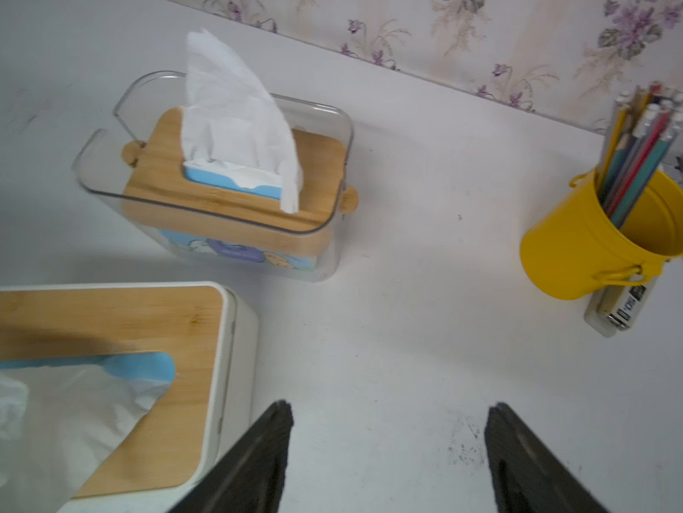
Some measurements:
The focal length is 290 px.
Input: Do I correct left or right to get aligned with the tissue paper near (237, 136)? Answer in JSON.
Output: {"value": "left"}
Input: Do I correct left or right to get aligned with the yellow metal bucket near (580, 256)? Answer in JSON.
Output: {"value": "right"}
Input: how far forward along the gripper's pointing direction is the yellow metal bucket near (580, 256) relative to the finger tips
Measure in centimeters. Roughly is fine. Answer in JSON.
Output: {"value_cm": 18}
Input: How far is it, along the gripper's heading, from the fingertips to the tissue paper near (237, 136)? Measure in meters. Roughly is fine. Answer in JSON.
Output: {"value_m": 0.20}
